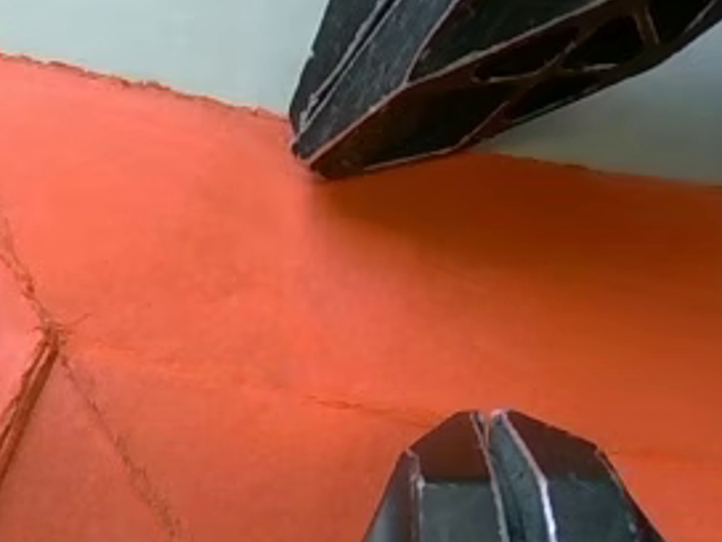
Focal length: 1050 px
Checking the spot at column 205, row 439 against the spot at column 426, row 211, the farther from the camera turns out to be the spot at column 426, row 211.
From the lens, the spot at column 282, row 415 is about 3.9 inches away.
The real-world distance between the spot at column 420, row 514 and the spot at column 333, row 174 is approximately 2.3 inches.
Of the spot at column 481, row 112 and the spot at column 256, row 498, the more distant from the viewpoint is the spot at column 481, row 112.
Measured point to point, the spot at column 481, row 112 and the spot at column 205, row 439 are 1.8 inches apart.
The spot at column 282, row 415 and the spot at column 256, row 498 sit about 0.3 inches from each other.
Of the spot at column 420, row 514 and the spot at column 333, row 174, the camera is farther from the spot at column 333, row 174.
